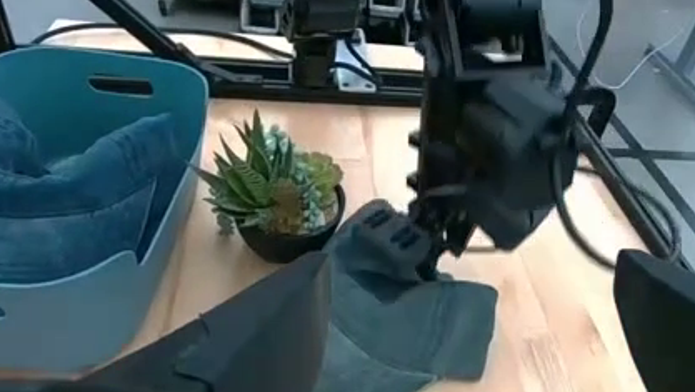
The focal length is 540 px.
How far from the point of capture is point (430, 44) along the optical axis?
0.353 m

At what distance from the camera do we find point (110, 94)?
545 millimetres

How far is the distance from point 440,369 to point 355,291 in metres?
0.091

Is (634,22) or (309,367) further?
(634,22)

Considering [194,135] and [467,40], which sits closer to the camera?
[467,40]

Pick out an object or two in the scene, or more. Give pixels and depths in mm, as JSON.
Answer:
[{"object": "hat", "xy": [380, 327], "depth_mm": 416}]

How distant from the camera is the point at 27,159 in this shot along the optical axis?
1.482 ft

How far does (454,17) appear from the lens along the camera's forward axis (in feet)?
1.081

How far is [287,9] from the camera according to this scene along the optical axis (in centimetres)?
69.0

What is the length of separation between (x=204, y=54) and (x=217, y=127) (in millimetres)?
182

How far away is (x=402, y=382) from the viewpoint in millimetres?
415

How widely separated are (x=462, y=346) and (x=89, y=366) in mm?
278

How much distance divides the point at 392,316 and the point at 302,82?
40.3 cm

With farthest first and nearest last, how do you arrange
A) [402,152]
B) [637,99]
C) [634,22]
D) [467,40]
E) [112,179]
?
[634,22]
[637,99]
[402,152]
[112,179]
[467,40]

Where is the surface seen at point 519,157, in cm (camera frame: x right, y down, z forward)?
(10.2, -2.3, 30.7)

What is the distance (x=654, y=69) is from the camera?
299.5 cm

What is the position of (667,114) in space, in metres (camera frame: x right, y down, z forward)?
(1.663, -0.424, 2.592)

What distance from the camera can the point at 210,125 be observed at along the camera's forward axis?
2.198 feet
